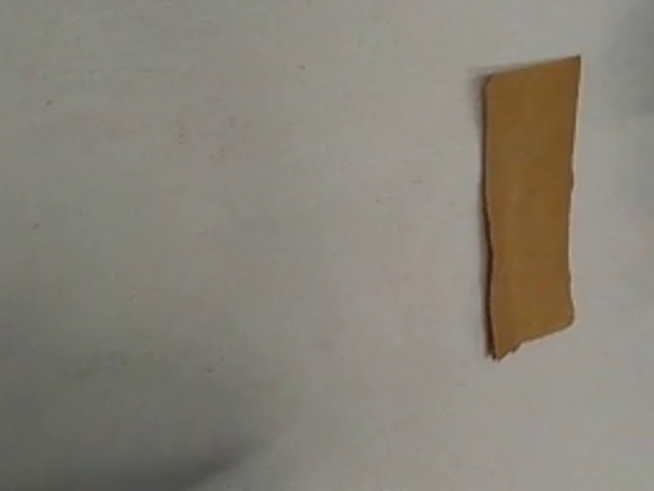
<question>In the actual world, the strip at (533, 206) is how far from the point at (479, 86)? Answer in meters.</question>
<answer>0.028 m.</answer>
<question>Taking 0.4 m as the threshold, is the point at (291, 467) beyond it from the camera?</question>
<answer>No.</answer>
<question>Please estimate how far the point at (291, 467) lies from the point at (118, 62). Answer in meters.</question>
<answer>0.076 m.</answer>
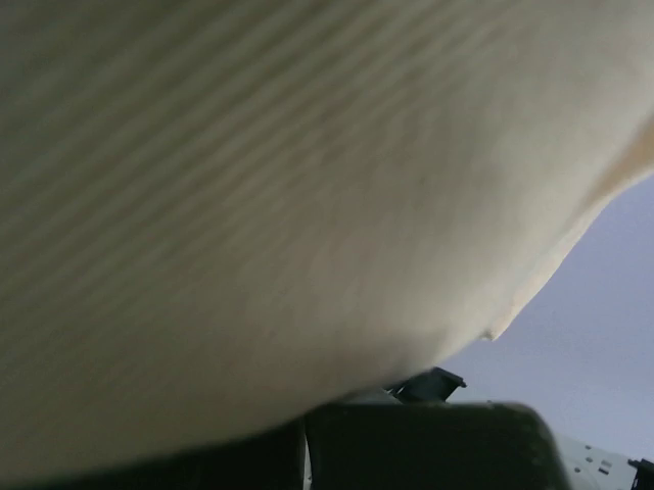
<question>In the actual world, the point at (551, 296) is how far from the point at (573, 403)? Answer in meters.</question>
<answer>0.202 m.</answer>
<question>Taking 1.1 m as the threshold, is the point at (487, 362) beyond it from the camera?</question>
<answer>No.</answer>
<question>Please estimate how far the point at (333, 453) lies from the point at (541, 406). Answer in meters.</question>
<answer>0.878 m.</answer>
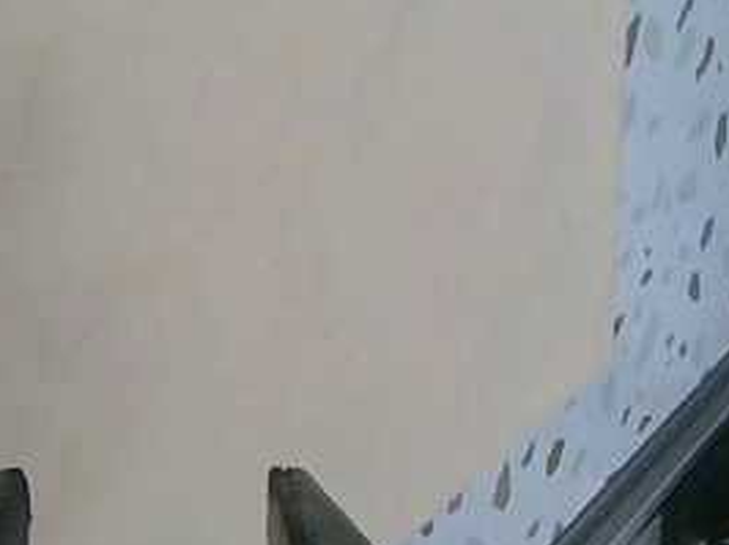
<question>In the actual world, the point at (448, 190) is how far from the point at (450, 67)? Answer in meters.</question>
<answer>0.037 m.</answer>
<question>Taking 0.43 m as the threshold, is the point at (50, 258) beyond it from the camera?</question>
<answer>No.</answer>
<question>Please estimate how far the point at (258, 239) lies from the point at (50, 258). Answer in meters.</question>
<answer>0.064 m.</answer>
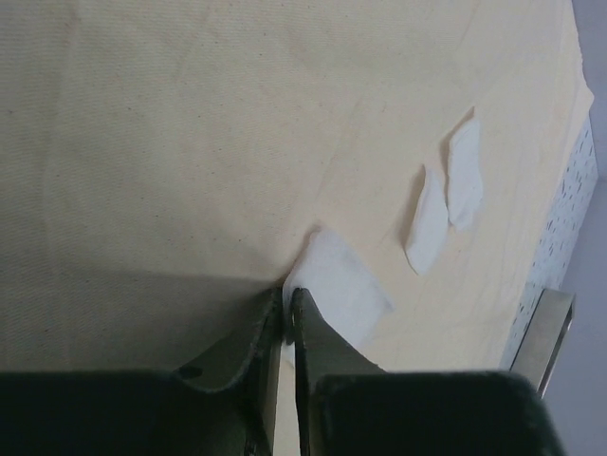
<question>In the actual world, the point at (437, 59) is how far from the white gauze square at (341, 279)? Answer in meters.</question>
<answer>0.122 m.</answer>
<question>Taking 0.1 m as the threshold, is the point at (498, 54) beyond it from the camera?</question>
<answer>Yes.</answer>
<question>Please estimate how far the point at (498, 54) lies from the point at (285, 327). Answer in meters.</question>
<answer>0.237 m.</answer>
